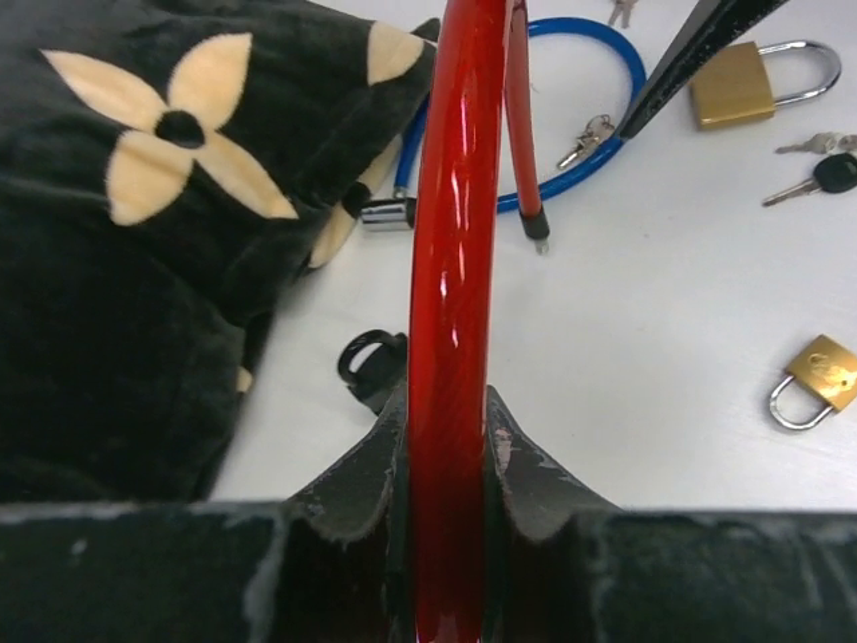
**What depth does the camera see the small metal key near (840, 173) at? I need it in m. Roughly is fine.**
about 0.38 m

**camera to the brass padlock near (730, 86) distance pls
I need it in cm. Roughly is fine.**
about 41 cm

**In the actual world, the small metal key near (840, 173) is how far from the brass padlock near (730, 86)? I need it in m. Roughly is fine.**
about 0.10 m

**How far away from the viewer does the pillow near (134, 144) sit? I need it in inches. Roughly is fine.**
about 14 in

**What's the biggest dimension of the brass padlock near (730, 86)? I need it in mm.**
about 102 mm

